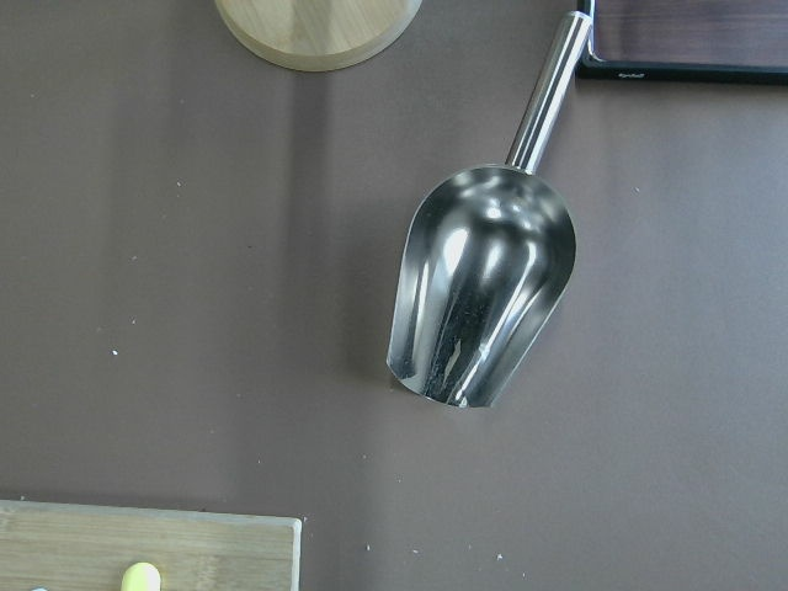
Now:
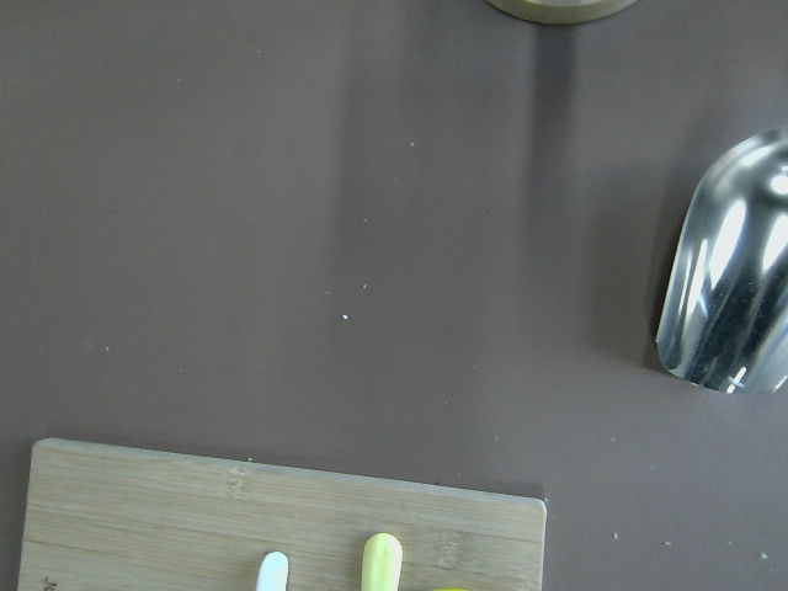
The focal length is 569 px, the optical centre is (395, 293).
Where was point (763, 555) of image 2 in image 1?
[499, 556]
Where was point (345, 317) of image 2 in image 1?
[115, 352]
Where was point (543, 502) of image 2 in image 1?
[300, 521]
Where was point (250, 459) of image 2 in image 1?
[23, 498]
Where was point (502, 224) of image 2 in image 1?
[263, 257]
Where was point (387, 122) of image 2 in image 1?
[155, 163]
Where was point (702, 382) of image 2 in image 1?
[434, 395]
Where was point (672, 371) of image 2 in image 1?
[410, 387]
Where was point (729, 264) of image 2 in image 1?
[451, 284]
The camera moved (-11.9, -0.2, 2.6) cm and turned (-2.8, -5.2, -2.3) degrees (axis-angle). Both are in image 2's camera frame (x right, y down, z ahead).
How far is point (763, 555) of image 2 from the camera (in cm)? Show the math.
Same point in image 1: (499, 556)
Lens distortion: small
With the camera's turn undone = (499, 556) rotated by (2.8, 5.2, 2.3) degrees = (540, 533)
Parallax in x = 540 - 763 = -223 px
Pixels from centre = 540 - 395 = 145 px
Depth = (focal length * move right - pixels from centre * move ahead) / parallax = (569 * (-11.9) - 145 * 2.6) / (-223) = (-6771.1 - 377) / (-223) = -7148.1 / (-223) = 32.1 cm
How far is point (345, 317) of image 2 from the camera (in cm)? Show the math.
Same point in image 1: (115, 352)
Lens distortion: small
With the camera's turn undone = (115, 352) rotated by (2.8, 5.2, 2.3) degrees = (176, 312)
Parallax in x = 176 - 345 = -169 px
Pixels from centre = 176 - 395 = -219 px
Depth = (focal length * move right - pixels from centre * move ahead) / parallax = (569 * (-11.9) - (-219) * 2.6) / (-169) = (-6771.1 - (-569.4)) / (-169) = -6201.7 / (-169) = 36.7 cm
